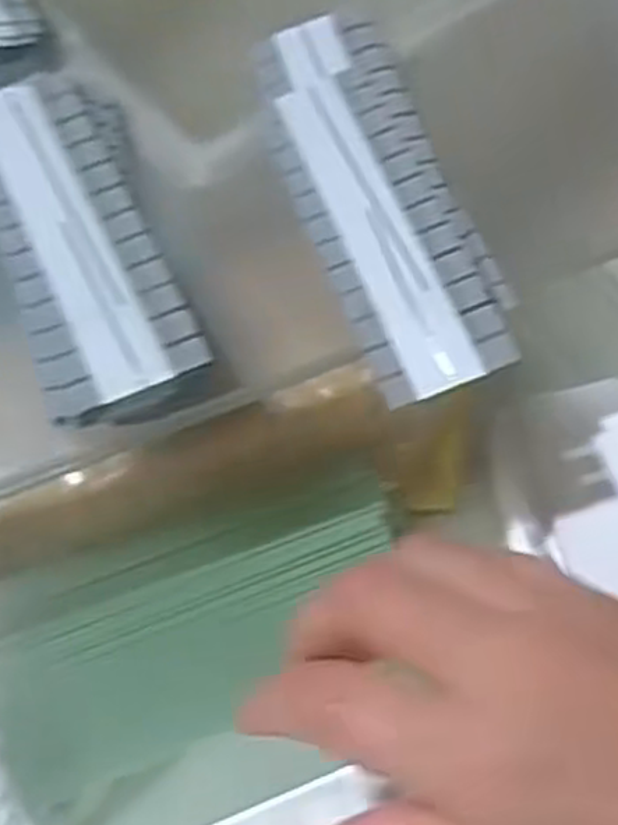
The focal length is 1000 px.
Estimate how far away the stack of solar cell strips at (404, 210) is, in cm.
30.5
